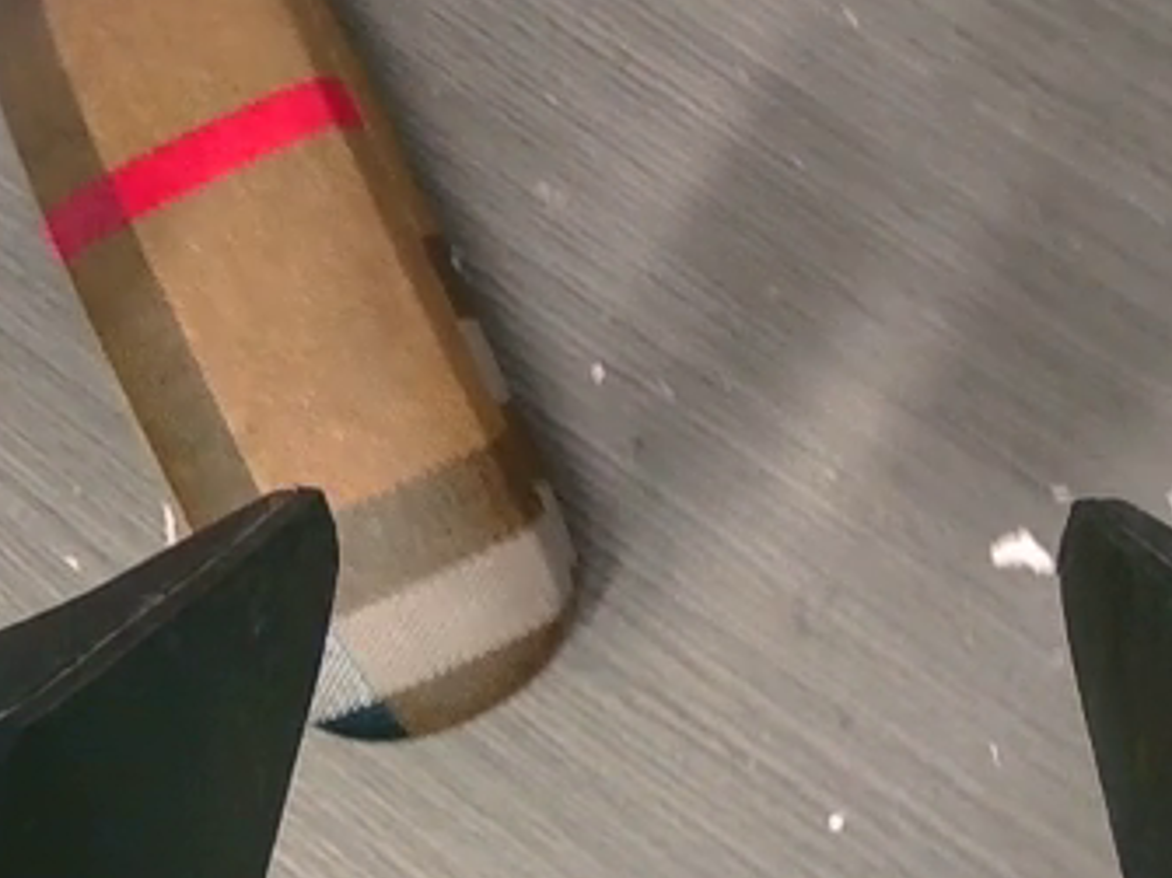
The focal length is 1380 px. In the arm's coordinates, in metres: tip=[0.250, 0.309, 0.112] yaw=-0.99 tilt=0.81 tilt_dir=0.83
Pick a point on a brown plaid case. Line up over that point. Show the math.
Brown plaid case: pixel (246, 236)
Where the gripper would land: (842, 406)
Error right in the image ≈ -0.094 m
Error up in the image ≈ 0.030 m
Image right, in the arm's axes = (cos(yaw), sin(yaw)) = (cos(-0.99), sin(-0.99)) = (0.549, -0.836)
Image up, in the arm's axes = (-sin(yaw), cos(yaw)) = (0.836, 0.549)
Move = error right × image right + error up × image up = -0.094 × (0.549, -0.836) + 0.030 × (0.836, 0.549) = (-0.027, 0.095) m
Goal = tip + move = (0.250, 0.309) + (-0.027, 0.095) = (0.223, 0.404) m
Distance to move = √((-0.027)² + 0.095²) = 0.099 m
Lined up to begin with (within 0.02 m)? 0.099 ≥ 0.02, so no
